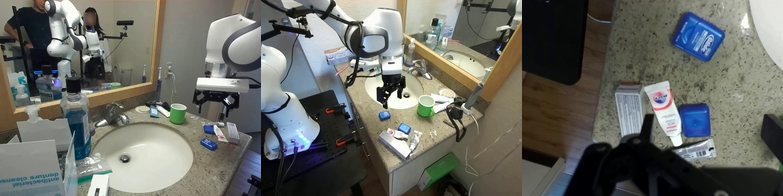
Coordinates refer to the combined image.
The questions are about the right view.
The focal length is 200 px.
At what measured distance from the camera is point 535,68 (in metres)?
0.397

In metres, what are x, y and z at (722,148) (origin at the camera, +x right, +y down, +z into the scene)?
(0.114, 0.081, 0.315)

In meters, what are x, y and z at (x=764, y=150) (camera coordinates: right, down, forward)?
(0.177, 0.084, 0.303)

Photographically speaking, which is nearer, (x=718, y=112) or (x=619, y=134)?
(x=718, y=112)

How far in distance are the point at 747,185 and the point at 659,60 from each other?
0.203 metres

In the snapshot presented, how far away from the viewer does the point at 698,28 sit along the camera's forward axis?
0.721ft

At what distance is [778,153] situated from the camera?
0.422 feet

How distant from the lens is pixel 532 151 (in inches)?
66.28

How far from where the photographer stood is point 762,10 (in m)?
0.215

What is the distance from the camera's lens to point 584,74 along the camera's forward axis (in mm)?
1266

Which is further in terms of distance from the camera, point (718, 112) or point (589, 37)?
point (589, 37)

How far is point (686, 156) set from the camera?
1.053 feet

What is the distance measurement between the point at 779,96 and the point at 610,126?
255 mm

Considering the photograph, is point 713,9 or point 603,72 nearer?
point 713,9

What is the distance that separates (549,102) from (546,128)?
243 millimetres

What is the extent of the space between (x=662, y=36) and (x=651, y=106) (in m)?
0.105

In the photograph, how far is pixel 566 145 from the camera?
1.590 m
